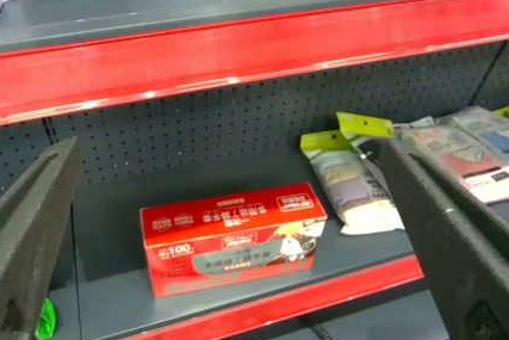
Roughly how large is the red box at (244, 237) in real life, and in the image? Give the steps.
Actual size ~ 23.2 cm
Edge pixels: (145, 253), (323, 225)
Apparent size = sqrt((323 - 145)**2 + (253 - 225)**2) = 180 px
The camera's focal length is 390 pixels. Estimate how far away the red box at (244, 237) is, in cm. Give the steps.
Distance from the camera = focal length * actual size / apparent size = 390 * 23.2 / 180 = 50.3 cm
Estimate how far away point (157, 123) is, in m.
0.695
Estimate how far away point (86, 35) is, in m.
0.231
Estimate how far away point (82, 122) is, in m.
0.659
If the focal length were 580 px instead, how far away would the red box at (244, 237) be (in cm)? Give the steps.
Distance from the camera = focal length * actual size / apparent size = 580 * 23.2 / 180 = 74.8 cm
